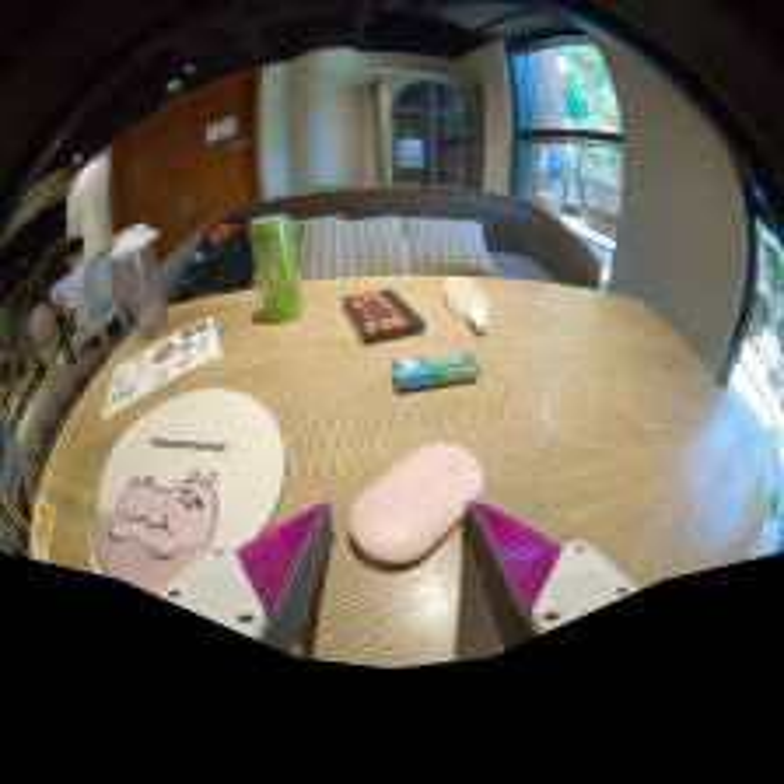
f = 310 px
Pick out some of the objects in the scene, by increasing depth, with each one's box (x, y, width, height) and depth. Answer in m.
1. pink computer mouse: [350, 444, 133, 120]; 0.171 m
2. round hippo mouse pad: [91, 388, 193, 204]; 0.219 m
3. blue green toothpaste box: [392, 354, 88, 38]; 0.285 m
4. green drink can: [248, 214, 56, 108]; 0.328 m
5. white sticker sheet: [102, 318, 118, 102]; 0.383 m
6. black orange cassette tape: [343, 290, 81, 53]; 0.386 m
7. white glue bottle: [444, 276, 46, 60]; 0.400 m
8. black backpack: [175, 231, 81, 70]; 1.071 m
9. striped cushion: [406, 217, 91, 59]; 1.078 m
10. striped cushion: [294, 217, 119, 63]; 1.079 m
11. striped cushion: [248, 214, 95, 73]; 1.168 m

